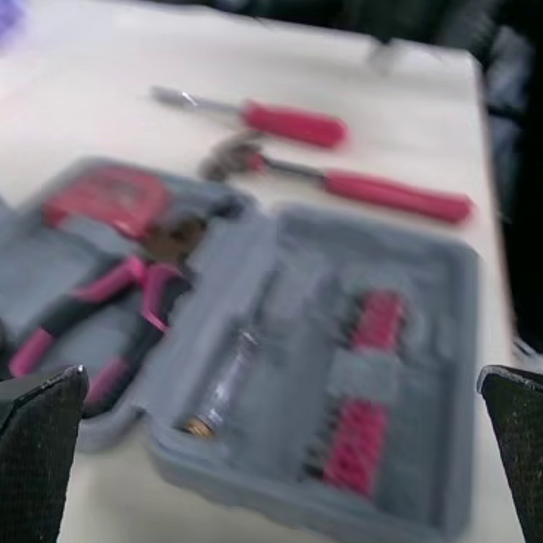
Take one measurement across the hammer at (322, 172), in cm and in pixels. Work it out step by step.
True size ≈ 18.0 cm
Endpoints: (213, 152), (469, 199)
Size in pixels = √((469 - 213)² + (199 - 152)²) = 260 px
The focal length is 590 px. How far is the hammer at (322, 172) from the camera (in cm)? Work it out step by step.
Distance from the camera = focal length · true size / size in pixels = 590 · 18.0 / 260 = 40.8 cm
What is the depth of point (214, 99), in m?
0.503
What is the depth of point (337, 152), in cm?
44.6
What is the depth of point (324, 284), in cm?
30.1
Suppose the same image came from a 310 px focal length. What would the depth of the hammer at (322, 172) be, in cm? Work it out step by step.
Distance from the camera = focal length · true size / size in pixels = 310 · 18.0 / 260 = 21.5 cm
